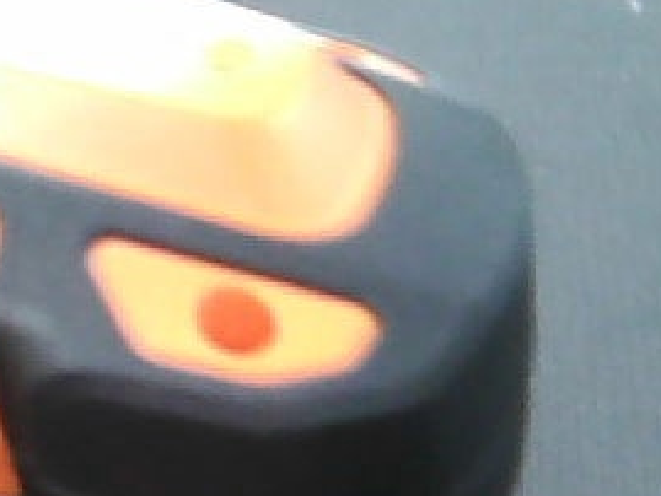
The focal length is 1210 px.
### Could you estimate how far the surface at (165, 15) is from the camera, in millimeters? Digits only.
99

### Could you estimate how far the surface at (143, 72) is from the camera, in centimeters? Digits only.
9.4

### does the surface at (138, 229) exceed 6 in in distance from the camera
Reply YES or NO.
NO

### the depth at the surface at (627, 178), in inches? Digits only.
16.4

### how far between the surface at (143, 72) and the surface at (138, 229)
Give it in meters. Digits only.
0.012

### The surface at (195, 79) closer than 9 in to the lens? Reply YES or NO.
YES

